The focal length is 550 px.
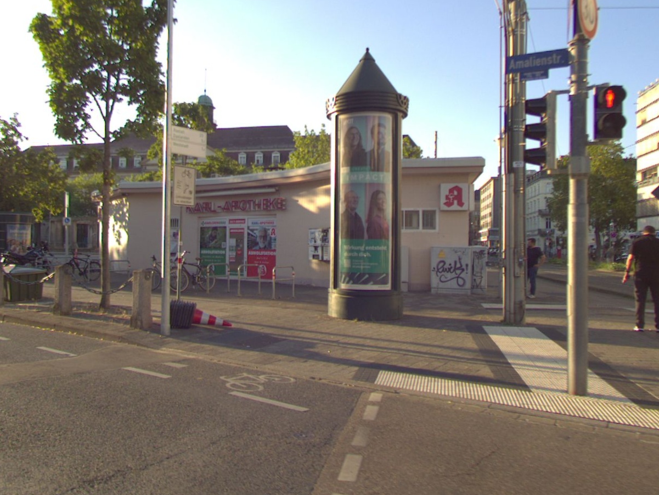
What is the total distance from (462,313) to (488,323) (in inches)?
62.4

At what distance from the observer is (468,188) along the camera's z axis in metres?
16.9

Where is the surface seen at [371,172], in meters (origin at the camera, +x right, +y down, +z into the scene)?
(0.79, -1.41, 10.69)

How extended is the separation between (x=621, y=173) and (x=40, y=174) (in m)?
75.0

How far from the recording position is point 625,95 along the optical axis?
584 cm

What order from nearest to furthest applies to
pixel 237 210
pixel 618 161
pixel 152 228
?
1. pixel 237 210
2. pixel 152 228
3. pixel 618 161

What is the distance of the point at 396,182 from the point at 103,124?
20.9 ft

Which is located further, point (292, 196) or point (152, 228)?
point (152, 228)

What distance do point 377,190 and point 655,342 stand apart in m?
5.01

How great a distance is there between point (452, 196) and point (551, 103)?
10997 mm

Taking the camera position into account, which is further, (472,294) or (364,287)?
(472,294)

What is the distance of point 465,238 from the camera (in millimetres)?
17024

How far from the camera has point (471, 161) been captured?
1657 cm

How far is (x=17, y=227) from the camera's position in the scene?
23.0m

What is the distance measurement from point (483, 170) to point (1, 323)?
13390 mm

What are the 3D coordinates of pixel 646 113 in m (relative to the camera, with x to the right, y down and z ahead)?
(33.86, -14.01, 61.67)

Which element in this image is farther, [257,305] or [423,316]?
[257,305]

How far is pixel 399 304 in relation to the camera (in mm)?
10819

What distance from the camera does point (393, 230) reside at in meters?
10.9

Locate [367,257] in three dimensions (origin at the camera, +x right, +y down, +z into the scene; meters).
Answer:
(0.73, 0.20, 10.71)

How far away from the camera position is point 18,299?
1314 centimetres

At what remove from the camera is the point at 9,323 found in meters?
10.5

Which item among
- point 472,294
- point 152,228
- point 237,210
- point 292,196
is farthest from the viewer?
point 152,228
